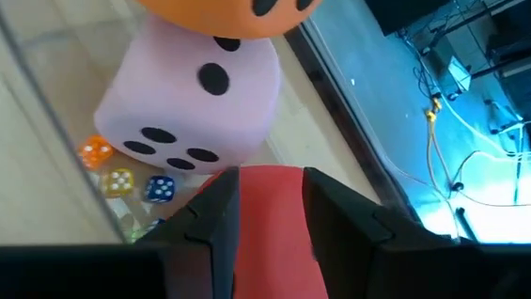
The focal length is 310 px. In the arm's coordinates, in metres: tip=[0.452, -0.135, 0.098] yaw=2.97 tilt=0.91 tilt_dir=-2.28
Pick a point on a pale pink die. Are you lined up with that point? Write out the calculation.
Pale pink die: pixel (193, 102)
Going straight down, the gripper lands at: (167, 211)
Gap right in the image ~ -0.023 m (measured parallel to the ground, though from here the point appears right of the landing spot)
Gap up in the image ~ 0.037 m
Image right, in the arm's axes = (cos(yaw), sin(yaw)) = (cos(2.97), sin(2.97)) = (-0.985, 0.171)
Image up, in the arm's axes = (-sin(yaw), cos(yaw)) = (-0.171, -0.985)
Move = gap right * image right + gap up * image up = -0.023 * (-0.985, 0.171) + 0.037 * (-0.171, -0.985) = (0.016, -0.040) m
Goal = tip + move = (0.452, -0.135) + (0.016, -0.040) = (0.468, -0.175) m
Distance to move = sqrt(0.016**2 + (-0.040)**2) = 0.043 m
Lined up (within 0.02 m)? 0.043 >= 0.02, so no
